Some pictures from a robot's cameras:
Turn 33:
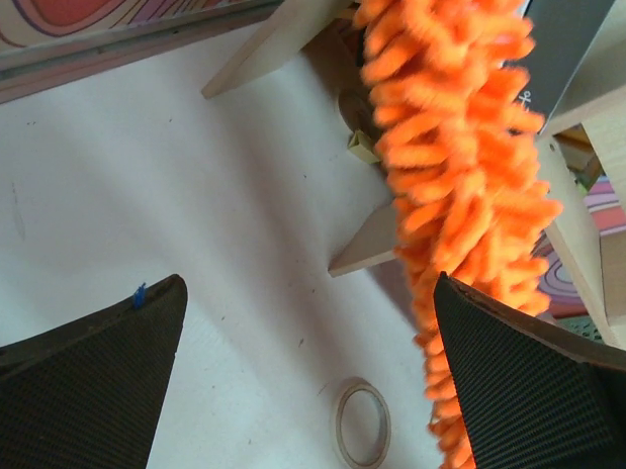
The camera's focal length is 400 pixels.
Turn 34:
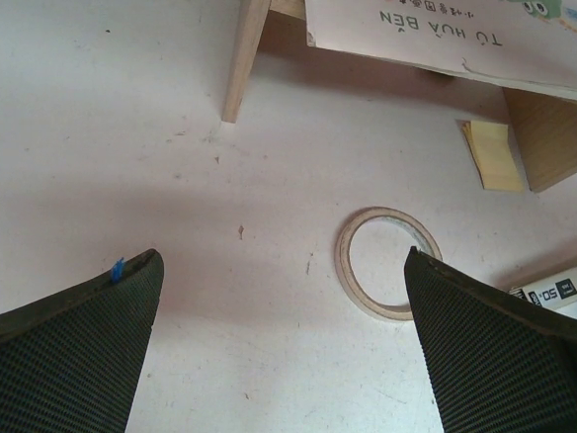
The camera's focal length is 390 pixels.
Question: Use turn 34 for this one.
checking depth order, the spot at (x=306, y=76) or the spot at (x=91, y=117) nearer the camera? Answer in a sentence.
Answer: The spot at (x=91, y=117) is in front.

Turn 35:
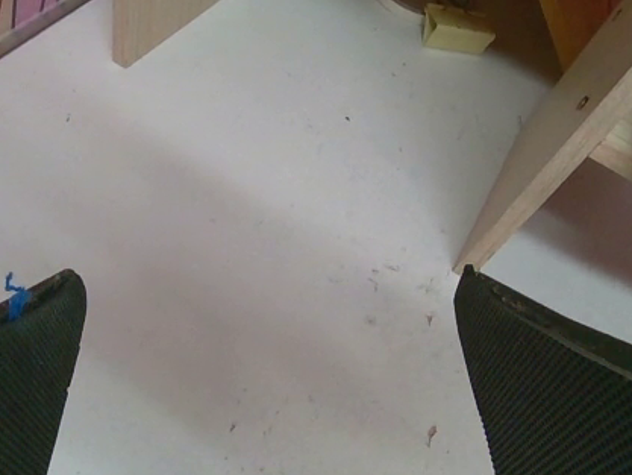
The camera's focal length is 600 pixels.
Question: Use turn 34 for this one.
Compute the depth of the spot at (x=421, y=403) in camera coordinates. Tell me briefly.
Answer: Approximately 274 mm.

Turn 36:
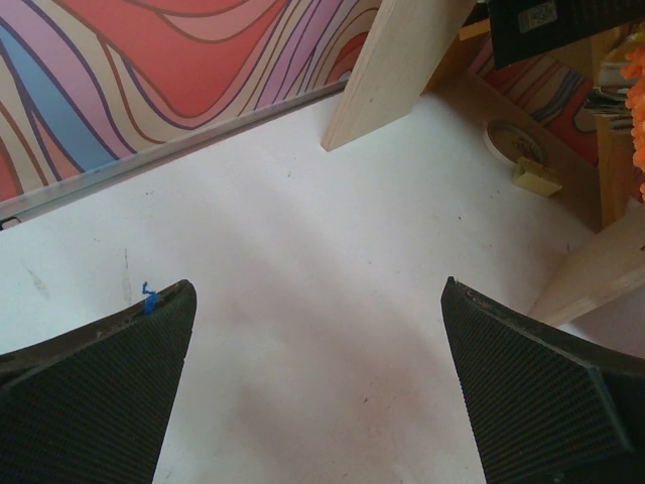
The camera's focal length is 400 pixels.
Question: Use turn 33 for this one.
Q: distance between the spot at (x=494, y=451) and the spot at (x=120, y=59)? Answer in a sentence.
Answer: I get 438 mm.

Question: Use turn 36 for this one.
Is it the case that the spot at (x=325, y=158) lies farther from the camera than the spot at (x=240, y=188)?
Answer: yes

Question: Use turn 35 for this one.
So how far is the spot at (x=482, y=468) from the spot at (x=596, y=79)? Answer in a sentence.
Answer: That's roughly 192 mm.

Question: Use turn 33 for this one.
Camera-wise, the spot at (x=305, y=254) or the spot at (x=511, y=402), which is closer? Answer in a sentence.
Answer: The nearer one is the spot at (x=511, y=402).

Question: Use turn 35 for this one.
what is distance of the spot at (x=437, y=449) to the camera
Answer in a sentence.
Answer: The depth is 293 mm.

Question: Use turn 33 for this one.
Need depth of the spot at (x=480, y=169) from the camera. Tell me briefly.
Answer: Estimated at 149 mm.

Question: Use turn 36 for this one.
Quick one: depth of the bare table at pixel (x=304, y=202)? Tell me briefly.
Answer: 351 mm.

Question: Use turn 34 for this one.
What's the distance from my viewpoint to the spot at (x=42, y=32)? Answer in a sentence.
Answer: It's about 304 mm away.

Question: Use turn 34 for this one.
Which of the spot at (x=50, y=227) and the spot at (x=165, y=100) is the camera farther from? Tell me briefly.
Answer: Farther: the spot at (x=165, y=100)

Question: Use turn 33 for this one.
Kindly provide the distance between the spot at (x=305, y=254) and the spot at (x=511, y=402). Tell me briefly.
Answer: Around 382 mm, point to point.

